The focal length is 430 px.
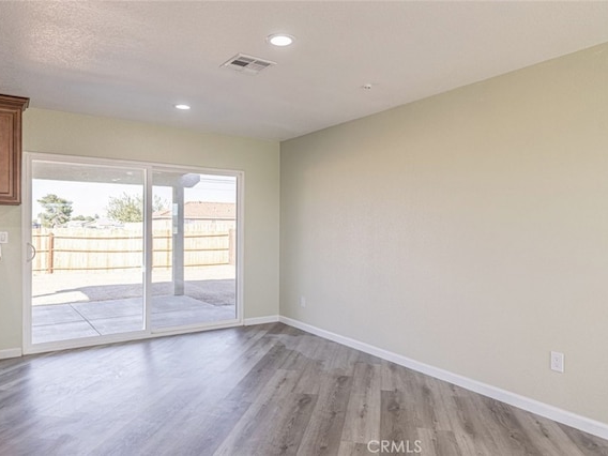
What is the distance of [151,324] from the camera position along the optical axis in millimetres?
5214

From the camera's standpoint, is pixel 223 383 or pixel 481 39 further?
pixel 223 383

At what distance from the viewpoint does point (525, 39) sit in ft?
8.94

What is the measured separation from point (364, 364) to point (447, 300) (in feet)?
3.51

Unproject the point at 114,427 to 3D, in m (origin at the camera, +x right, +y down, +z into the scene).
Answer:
(-1.27, 1.33, 2.85)

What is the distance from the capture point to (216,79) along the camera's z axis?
11.6ft

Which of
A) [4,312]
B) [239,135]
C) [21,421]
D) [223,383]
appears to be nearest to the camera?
[21,421]

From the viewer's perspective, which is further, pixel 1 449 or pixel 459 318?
pixel 459 318

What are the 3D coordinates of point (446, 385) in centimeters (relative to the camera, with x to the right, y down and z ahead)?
(122, 135, 366)

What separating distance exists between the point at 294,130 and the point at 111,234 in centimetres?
253

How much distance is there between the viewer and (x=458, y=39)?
2.73 m

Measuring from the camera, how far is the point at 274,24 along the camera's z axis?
2546mm

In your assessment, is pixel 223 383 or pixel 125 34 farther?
pixel 223 383

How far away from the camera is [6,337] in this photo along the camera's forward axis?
434 cm

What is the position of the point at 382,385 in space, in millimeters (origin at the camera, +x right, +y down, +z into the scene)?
(670, 1346, 3658)

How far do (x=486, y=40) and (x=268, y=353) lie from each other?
3464 millimetres

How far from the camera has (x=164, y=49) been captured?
2.91m

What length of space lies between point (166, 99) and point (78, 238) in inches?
77.6

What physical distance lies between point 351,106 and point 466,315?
7.34ft

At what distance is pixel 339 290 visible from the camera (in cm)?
503

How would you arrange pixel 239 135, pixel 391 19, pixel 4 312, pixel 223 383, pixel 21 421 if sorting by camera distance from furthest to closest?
1. pixel 239 135
2. pixel 4 312
3. pixel 223 383
4. pixel 21 421
5. pixel 391 19

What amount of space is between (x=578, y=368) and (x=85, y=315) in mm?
4924

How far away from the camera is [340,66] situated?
3.22 meters
